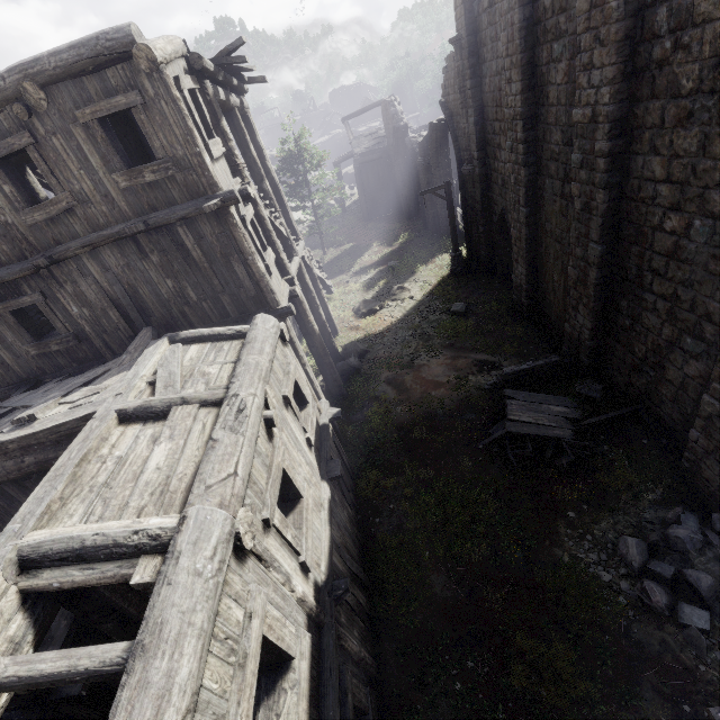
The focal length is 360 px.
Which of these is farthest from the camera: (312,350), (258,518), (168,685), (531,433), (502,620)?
(312,350)

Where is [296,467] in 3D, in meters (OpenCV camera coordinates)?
(-1.07, 1.82, 6.08)

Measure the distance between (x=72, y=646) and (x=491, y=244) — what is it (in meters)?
20.9

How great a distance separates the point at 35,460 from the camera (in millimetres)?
5961

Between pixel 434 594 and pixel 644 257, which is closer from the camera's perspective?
pixel 434 594

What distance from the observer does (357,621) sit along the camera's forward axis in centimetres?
651

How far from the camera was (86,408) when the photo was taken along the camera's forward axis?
5.80 meters

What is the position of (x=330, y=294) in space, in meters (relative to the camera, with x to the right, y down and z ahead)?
(-1.75, -3.86, 21.09)

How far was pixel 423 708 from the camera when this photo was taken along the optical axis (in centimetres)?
612

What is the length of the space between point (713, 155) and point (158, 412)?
9982mm

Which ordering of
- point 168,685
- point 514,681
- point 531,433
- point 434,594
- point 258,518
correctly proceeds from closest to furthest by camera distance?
1. point 168,685
2. point 258,518
3. point 514,681
4. point 434,594
5. point 531,433

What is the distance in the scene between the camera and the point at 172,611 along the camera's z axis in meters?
2.85

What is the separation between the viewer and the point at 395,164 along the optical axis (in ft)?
93.2

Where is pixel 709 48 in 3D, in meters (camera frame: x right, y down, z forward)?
(5.51, -4.91, 5.68)

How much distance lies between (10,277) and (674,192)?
46.9 ft

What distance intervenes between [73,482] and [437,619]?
6793mm

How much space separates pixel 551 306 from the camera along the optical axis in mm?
13367

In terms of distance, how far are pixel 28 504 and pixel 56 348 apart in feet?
22.1

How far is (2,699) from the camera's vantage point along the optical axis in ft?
10.5

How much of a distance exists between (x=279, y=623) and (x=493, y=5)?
57.7 feet

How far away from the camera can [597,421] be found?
9688 mm

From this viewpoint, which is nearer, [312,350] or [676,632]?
[676,632]

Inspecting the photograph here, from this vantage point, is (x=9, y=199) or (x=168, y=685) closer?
(x=168, y=685)
